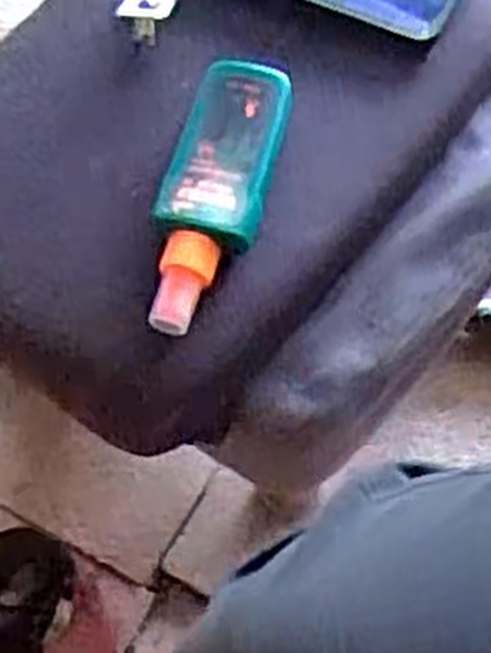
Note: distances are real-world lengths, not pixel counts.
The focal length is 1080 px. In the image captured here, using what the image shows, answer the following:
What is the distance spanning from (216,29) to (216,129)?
0.267 ft

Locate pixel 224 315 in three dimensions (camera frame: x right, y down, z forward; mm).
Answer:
(-11, -6, 551)

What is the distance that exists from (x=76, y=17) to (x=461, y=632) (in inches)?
16.71

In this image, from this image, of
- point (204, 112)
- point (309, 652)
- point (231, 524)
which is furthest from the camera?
point (231, 524)

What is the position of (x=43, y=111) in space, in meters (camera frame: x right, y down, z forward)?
(-0.109, -0.116, 0.583)

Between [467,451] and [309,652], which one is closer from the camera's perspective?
[309,652]

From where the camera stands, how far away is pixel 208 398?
550 mm

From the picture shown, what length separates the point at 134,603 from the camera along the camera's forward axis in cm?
76.2

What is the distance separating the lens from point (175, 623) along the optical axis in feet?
2.505

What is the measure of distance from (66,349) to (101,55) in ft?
0.549

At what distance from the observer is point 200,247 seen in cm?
53.2

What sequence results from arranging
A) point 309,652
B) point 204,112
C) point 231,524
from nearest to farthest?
point 309,652, point 204,112, point 231,524

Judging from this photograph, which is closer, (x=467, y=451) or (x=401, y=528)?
(x=401, y=528)

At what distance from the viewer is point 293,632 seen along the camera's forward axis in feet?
1.088

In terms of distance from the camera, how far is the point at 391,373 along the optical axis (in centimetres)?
57.3

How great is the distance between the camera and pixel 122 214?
1.918 ft

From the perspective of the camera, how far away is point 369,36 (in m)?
0.604

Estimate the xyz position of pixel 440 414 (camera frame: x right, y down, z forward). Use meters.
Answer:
(0.145, 0.065, 0.802)

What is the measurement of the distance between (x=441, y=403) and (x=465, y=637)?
490mm

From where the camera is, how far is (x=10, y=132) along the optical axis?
22.81 inches

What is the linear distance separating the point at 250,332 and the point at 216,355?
0.072 feet

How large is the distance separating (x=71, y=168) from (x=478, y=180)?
226mm

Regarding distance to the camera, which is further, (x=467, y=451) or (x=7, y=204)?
(x=467, y=451)
